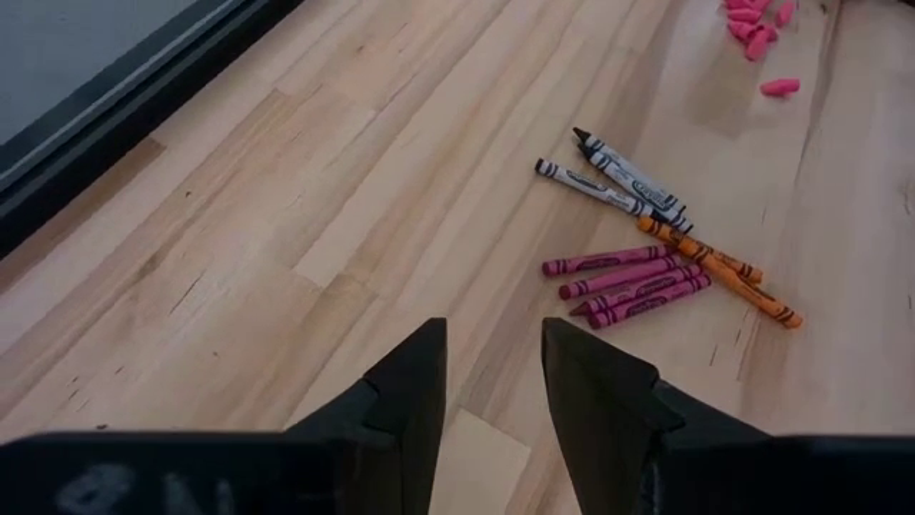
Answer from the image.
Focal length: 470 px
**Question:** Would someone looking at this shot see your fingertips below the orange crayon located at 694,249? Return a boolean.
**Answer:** True.

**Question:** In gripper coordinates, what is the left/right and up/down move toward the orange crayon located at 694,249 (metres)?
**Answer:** Aligning the claw with the orange crayon located at 694,249 in gripper coordinates takes 0.133 metres to the right and 0.034 metres down.

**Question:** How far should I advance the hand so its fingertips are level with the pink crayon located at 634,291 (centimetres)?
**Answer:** It's 15.3 centimetres.

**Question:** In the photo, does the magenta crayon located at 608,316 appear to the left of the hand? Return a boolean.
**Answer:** False

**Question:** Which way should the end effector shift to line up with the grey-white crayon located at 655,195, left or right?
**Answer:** Right, that's it.

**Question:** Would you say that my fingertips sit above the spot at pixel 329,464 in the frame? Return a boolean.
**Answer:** True.

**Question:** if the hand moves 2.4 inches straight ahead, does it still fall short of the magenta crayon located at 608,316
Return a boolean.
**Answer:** True

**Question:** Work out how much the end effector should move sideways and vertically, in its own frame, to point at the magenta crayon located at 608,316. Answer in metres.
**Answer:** It's 0.073 metres to the right and 0.063 metres down in the gripper's frame.

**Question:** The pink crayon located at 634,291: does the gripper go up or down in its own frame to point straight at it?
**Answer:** For pointing at the pink crayon located at 634,291, the required vertical shift in the tool frame is down.

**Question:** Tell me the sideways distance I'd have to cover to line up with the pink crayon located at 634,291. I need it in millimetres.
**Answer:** 91 millimetres to the right.

